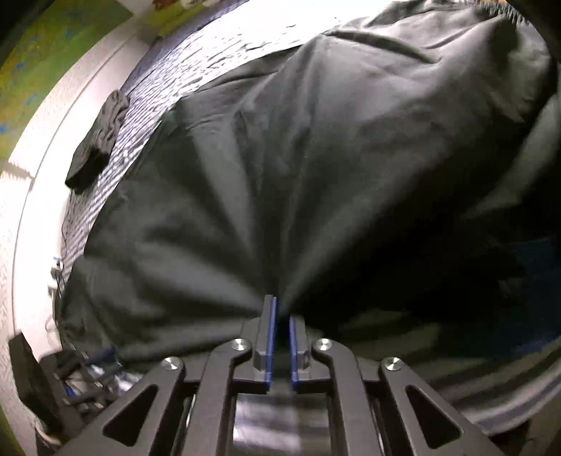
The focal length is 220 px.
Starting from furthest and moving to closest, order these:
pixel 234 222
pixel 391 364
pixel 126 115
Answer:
pixel 126 115 → pixel 234 222 → pixel 391 364

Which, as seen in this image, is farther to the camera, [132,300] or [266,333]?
[132,300]

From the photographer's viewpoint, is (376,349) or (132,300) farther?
(132,300)

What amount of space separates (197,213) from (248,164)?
0.192ft

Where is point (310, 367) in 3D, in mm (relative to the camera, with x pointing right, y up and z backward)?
(11, -52, -70)

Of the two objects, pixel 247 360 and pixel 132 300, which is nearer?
pixel 247 360

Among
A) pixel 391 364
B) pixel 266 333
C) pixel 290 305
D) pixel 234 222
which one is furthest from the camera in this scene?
pixel 234 222

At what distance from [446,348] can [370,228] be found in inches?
3.70

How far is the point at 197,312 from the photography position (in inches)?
6.03

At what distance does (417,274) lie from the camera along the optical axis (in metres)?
0.110

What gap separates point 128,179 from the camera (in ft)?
0.860

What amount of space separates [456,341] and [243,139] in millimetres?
223

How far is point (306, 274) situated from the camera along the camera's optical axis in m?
0.116

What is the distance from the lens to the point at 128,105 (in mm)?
416

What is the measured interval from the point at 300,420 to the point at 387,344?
0.085 meters

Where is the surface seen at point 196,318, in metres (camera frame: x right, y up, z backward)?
(-0.066, -0.069, -0.153)

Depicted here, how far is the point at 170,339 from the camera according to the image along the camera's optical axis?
0.156 meters

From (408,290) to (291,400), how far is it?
0.110m

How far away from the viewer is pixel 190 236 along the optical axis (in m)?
0.174

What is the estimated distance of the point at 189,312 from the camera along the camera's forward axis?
15.6cm

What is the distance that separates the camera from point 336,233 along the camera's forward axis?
111 mm

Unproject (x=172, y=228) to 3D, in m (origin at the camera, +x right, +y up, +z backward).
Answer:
(-0.099, 0.000, -0.186)

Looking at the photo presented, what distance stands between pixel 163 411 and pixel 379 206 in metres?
0.121
